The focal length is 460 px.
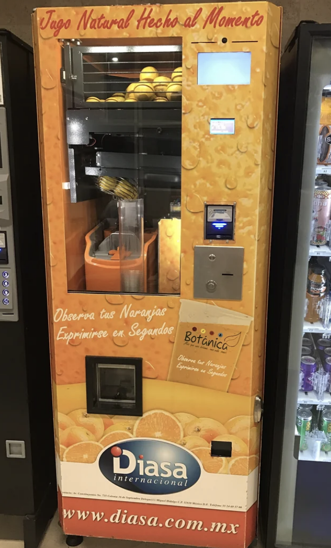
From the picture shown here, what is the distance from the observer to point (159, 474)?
6.38ft

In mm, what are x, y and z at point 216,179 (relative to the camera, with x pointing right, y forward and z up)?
(184, 1682, 344)

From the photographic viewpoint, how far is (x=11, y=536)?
88.6 inches

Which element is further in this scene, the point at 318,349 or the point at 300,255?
the point at 318,349

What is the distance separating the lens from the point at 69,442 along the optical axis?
6.42 ft

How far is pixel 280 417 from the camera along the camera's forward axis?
1928mm

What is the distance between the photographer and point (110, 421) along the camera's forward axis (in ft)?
6.34

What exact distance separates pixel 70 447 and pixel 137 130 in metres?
1.34

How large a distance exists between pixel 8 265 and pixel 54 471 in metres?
1.19

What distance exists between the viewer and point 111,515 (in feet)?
6.61

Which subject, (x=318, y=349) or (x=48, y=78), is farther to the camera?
(x=318, y=349)

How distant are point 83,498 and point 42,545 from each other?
1.38 ft

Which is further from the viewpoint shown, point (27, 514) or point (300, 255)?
point (27, 514)

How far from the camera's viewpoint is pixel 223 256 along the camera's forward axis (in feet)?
5.67

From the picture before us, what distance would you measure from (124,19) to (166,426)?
156 centimetres

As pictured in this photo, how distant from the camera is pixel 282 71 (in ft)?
6.50

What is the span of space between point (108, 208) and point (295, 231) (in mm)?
800

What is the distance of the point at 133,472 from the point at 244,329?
31.0 inches

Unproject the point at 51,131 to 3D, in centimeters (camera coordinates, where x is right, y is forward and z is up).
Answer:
(-43, 172, 53)

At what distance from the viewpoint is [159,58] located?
1809 millimetres

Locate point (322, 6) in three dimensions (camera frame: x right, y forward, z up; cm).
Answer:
(78, 229, 133)
